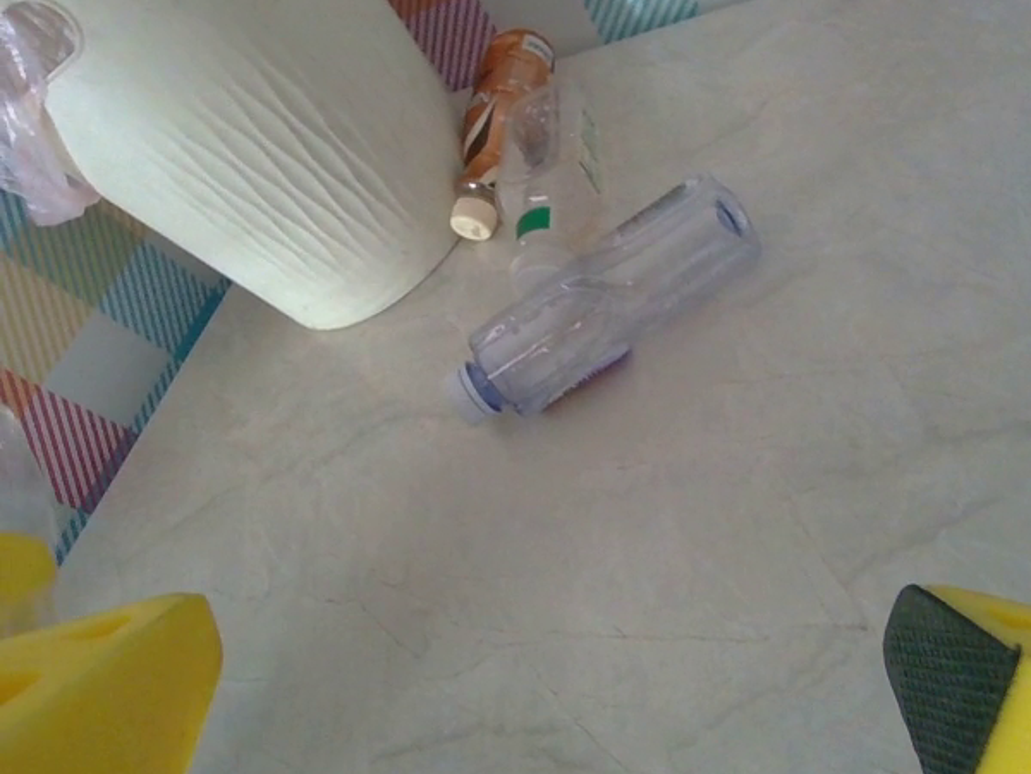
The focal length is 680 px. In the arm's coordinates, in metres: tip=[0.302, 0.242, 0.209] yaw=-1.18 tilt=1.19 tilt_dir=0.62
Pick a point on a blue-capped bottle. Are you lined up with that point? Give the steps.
Blue-capped bottle: at (602, 308)
Spot straight below the gripper: below the image
Error right in the image ~ -0.051 m
Error up in the image ~ 0.206 m
Image right, in the arm's axes = (cos(yaw), sin(yaw)) = (cos(-1.18), sin(-1.18)) = (0.381, -0.925)
Image up, in the arm's axes = (-sin(yaw), cos(yaw)) = (0.925, 0.381)
Move = error right * image right + error up * image up = -0.051 * (0.381, -0.925) + 0.206 * (0.925, 0.381) = (0.171, 0.126) m
New position = tip + move = (0.302, 0.242) + (0.171, 0.126) = (0.473, 0.368) m
Length of the move = sqrt(0.171**2 + 0.126**2) = 0.212 m
Lined up (within 0.02 m)? 0.212 >= 0.02, so no
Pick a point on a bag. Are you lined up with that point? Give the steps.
Bag: at (35, 76)
Spot straight below the gripper: below the image
Error right in the image ~ -0.267 m
Error up in the image ~ 0.302 m
Image right, in the arm's axes = (cos(yaw), sin(yaw)) = (cos(-1.18), sin(-1.18)) = (0.381, -0.925)
Image up, in the arm's axes = (-sin(yaw), cos(yaw)) = (0.925, 0.381)
Move = error right * image right + error up * image up = -0.267 * (0.381, -0.925) + 0.302 * (0.925, 0.381) = (0.178, 0.362) m
New position = tip + move = (0.302, 0.242) + (0.178, 0.362) = (0.480, 0.604) m
Length of the move = sqrt(0.178**2 + 0.362**2) = 0.403 m
Lined up (within 0.02 m)? 0.403 >= 0.02, so no
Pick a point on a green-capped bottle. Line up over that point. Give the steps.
Green-capped bottle: at (547, 181)
Spot straight below the gripper: below the image
Error right in the image ~ -0.076 m
Error up in the image ~ 0.316 m
Image right, in the arm's axes = (cos(yaw), sin(yaw)) = (cos(-1.18), sin(-1.18)) = (0.381, -0.925)
Image up, in the arm's axes = (-sin(yaw), cos(yaw)) = (0.925, 0.381)
Move = error right * image right + error up * image up = -0.076 * (0.381, -0.925) + 0.316 * (0.925, 0.381) = (0.263, 0.191) m
New position = tip + move = (0.302, 0.242) + (0.263, 0.191) = (0.565, 0.433) m
Length of the move = sqrt(0.263**2 + 0.191**2) = 0.325 m
Lined up already (within 0.02 m)? 0.325 >= 0.02, so no
